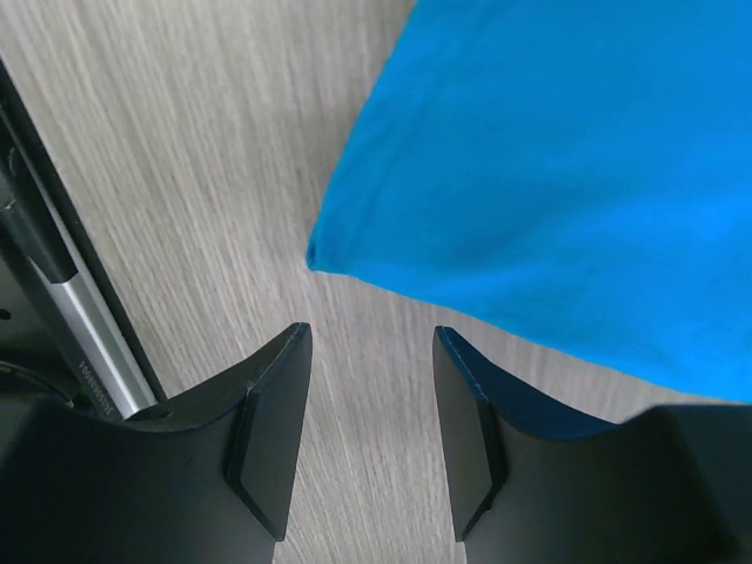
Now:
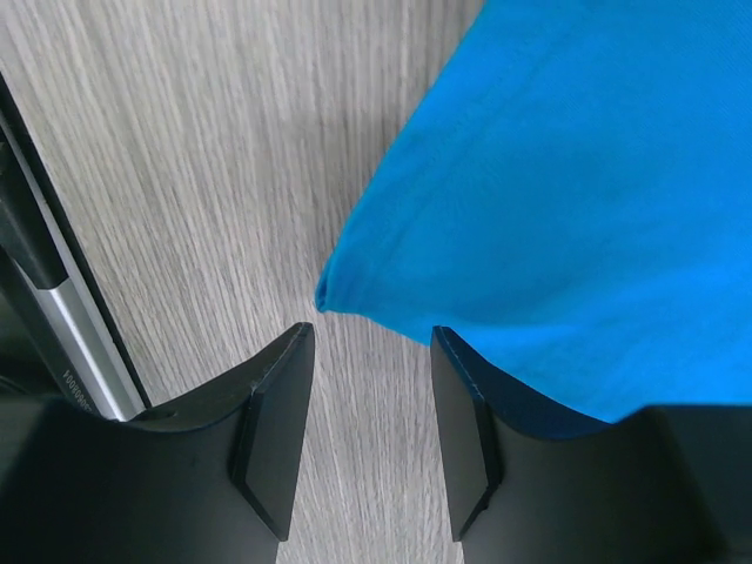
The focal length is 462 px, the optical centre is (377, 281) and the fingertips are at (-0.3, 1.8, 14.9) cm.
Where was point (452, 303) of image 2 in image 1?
[431, 253]
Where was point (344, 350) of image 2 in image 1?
[337, 313]
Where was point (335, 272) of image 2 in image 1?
[322, 234]
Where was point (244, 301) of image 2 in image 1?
[243, 275]
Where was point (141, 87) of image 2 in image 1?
[138, 84]
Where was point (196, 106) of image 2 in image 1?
[187, 96]
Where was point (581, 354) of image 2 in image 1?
[558, 286]
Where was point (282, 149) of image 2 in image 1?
[265, 128]
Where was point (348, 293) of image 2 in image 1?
[335, 254]
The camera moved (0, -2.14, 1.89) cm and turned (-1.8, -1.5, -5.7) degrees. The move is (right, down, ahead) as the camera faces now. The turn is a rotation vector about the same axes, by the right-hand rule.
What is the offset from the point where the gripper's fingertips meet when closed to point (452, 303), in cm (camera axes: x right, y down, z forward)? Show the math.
In image 1: (431, 253)
Lens distortion: small
Without the rotation = (431, 253) rotated by (1.8, 1.5, 5.7) degrees = (447, 244)
Shift in y = 244 - 303 = -59 px
Pixels from centre = 244 - 281 = -37 px
Depth = (focal length * move down - pixels from centre * move ahead) / shift = (462 * (-2.14) - (-37) * 1.89) / (-59) = (-988.68 - (-69.93)) / (-59) = -918.75 / (-59) = 15.6 cm
Right of the camera = (x - centre x) * depth / focal length = (452 - 377) * 15.6 / 462 = 2.5 cm
Down from the camera = (y - centre y) * depth / focal length = (303 - 281) * 15.6 / 462 = 0.7 cm
From the fingertips = (right, down, depth) - fingertips = (2.5, 0.7, 15.6) - (-0.3, 1.8, 14.9) = (2.8, -1.1, 0.7) cm
Between the fingers? maybe
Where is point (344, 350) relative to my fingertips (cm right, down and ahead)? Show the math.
In image 1: (337, 313)
Lens distortion: small
Without the rotation = (337, 313) rotated by (1.8, 1.5, 5.7) degrees = (347, 295)
Shift in y = 295 - 350 = -55 px
Pixels from centre = 295 - 281 = 14 px
Depth = (focal length * move down - pixels from centre * move ahead) / shift = (462 * (-2.14) - 14 * 1.89) / (-55) = (-988.68 - 26.46) / (-55) = -1015.14 / (-55) = 18.5 cm
Right of the camera = (x - centre x) * depth / focal length = (344 - 377) * 18.5 / 462 = -1.3 cm
Down from the camera = (y - centre y) * depth / focal length = (350 - 281) * 18.5 / 462 = 2.8 cm
From the fingertips = (right, down, depth) - fingertips = (-1.3, 2.8, 18.5) - (-0.3, 1.8, 14.9) = (-1.0, 1.0, 3.6) cm
Between the fingers? no
